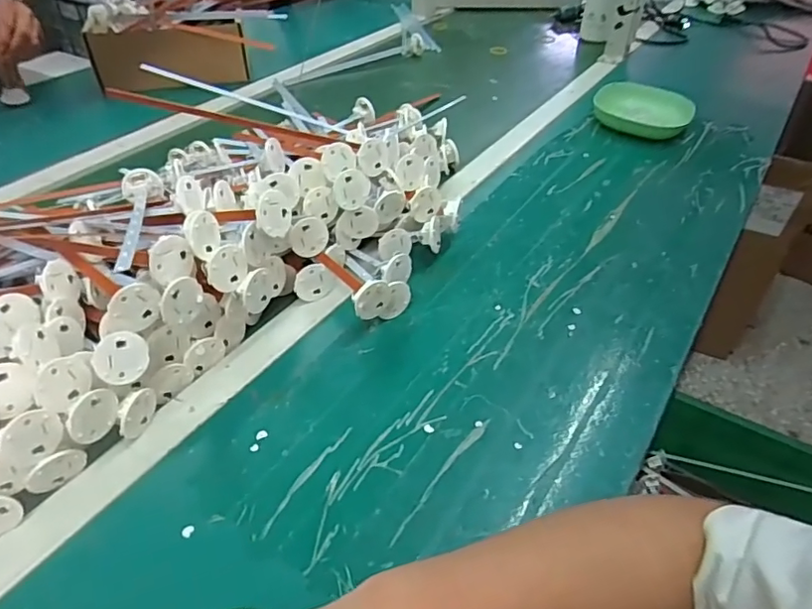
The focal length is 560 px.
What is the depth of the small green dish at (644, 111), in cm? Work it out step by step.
Edges: (593, 98), (691, 122)
Real size ≈ 15.3 cm
Apparent size = √((691 - 593)² + (122 - 98)²) = 101 px
Distance = focal length · real size / apparent size = 560 · 15.3 / 101 = 84.8 cm
